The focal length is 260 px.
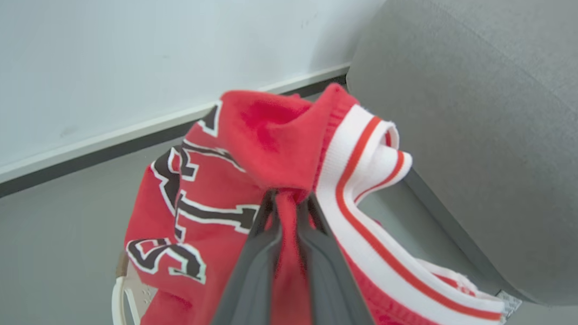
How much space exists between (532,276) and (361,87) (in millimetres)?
427

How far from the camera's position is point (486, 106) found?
361 millimetres

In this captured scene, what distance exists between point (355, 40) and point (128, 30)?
1.640ft

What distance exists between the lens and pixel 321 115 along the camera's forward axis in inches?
3.96

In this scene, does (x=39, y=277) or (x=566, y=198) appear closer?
(x=566, y=198)

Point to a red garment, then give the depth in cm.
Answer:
(261, 130), 10.1 cm

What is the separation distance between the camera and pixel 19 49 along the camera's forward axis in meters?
0.335

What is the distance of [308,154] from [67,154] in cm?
57.6

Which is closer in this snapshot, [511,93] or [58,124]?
[511,93]

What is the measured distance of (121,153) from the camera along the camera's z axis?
1.825 ft

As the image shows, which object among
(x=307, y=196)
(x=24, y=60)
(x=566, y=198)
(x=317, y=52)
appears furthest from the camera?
(x=317, y=52)

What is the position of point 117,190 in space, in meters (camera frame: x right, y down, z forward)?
(-0.348, 0.056, 0.521)

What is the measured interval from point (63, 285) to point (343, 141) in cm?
55.1

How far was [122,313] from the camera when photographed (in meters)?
0.270

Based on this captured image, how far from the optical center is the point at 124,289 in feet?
0.974

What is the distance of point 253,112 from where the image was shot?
10.0 cm

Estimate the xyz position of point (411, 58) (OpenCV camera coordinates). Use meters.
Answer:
(0.199, -0.170, 0.436)

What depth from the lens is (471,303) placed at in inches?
4.10
